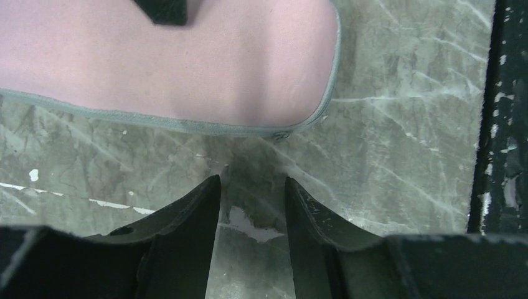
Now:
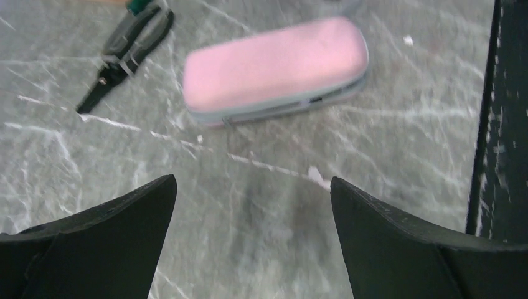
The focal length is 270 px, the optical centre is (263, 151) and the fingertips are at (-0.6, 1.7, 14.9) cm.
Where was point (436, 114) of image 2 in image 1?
[422, 97]
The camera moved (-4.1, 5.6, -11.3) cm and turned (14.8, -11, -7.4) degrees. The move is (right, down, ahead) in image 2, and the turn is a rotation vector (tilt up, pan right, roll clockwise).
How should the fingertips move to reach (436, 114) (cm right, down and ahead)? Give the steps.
Match in image 1: (422, 97)
Lens distortion: small
Corrected for the turn = (422, 97) rotated by (-14.8, 11, 7.4) degrees = (502, 192)
Parallax in y = 192 - 114 = 78 px
Pixels from centre = 192 - 151 = 41 px
Depth = (focal length * move down - pixels from centre * move ahead) / parallax = (270 * 5.6 - 41 * (-11.3)) / 78 = (1512 - (-463.3)) / 78 = 1975.3 / 78 = 25.3 cm
Right of the camera ≈ 16.5 cm
Down from the camera ≈ -3.5 cm
From the fingertips = (right, down, depth) - fingertips = (16.5, -3.5, 25.3) - (-0.6, 1.7, 14.9) = (17.1, -5.2, 10.4) cm
Between the fingers? no
